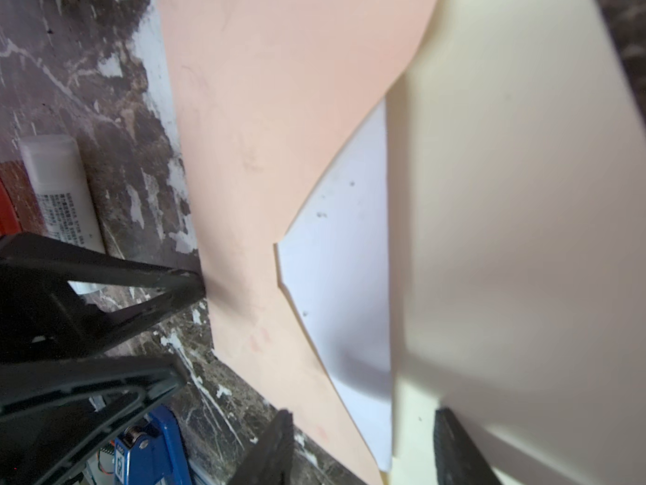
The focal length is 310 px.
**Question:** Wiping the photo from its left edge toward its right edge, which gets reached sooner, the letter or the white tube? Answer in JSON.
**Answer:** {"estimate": "the white tube"}

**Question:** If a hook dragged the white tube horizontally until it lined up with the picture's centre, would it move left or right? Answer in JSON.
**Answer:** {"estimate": "right"}

